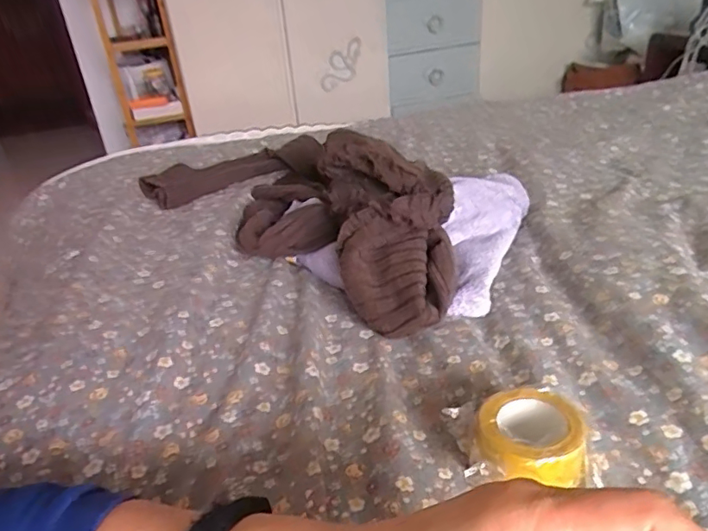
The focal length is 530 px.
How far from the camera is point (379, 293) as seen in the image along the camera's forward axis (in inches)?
18.15

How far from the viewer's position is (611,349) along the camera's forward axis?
43.0 centimetres

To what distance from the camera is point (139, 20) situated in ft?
8.11

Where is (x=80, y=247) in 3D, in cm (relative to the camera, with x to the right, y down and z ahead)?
(-32.8, -2.2, 62.0)

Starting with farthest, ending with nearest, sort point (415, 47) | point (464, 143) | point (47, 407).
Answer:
point (415, 47) > point (464, 143) > point (47, 407)

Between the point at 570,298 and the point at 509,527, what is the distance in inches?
14.32

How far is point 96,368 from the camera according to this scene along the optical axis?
1.408 ft

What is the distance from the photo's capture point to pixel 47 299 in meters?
0.53

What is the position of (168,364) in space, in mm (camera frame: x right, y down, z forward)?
(-149, 80, 419)

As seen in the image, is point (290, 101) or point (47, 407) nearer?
point (47, 407)

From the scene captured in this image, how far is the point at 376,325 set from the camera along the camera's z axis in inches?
17.91

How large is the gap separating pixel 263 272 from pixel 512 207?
0.30 m

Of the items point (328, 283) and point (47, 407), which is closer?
point (47, 407)

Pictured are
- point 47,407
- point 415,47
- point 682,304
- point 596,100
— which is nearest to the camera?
point 47,407

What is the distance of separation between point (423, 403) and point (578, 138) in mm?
623

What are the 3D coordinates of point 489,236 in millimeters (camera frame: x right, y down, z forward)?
(153, -33, 605)

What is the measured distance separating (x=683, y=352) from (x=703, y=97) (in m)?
0.85

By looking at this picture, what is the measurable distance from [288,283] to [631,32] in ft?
7.87

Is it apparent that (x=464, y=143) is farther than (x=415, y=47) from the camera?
No

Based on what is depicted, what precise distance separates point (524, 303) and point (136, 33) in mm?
2638

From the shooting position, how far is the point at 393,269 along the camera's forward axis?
473 mm

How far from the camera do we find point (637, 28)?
232.4 cm

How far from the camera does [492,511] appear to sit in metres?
0.18
